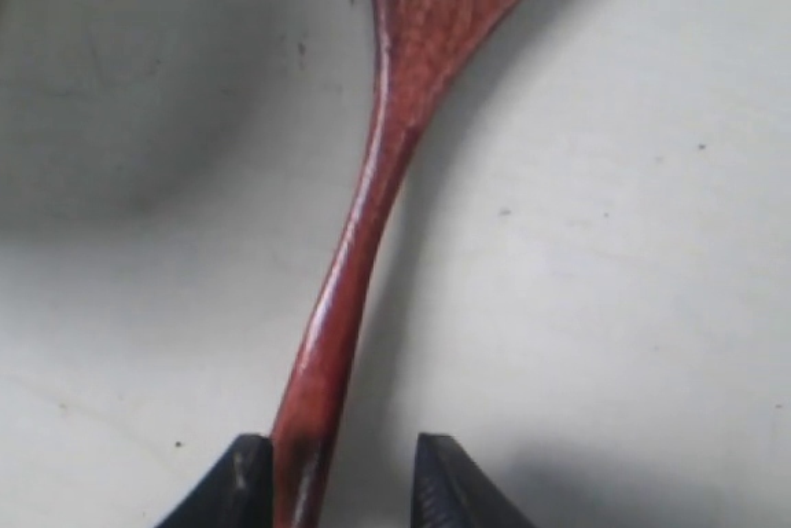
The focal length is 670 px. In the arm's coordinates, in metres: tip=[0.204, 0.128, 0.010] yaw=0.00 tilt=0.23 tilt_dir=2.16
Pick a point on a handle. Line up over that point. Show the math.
Handle: at (352, 261)
Where the gripper would land: (359, 433)
Gap right in the picture ≈ -0.002 m
Gap up in the picture ≈ 0.038 m
Picture right, in the arm's axes = (cos(yaw), sin(yaw)) = (cos(0.00), sin(0.00)) = (1.000, 0.000)
Picture up, in the arm's axes = (-sin(yaw), cos(yaw)) = (0.000, 1.000)
Move = gap right × picture right + gap up × picture up = -0.002 × (1.000, 0.000) + 0.038 × (0.000, 1.000) = (-0.002, 0.038) m
New position = tip + move = (0.204, 0.128) + (-0.002, 0.038) = (0.202, 0.166) m
Length of the move = √((-0.002)² + 0.038²) = 0.038 m
Lined up already (within 0.02 m)? 0.038 ≥ 0.02, so no
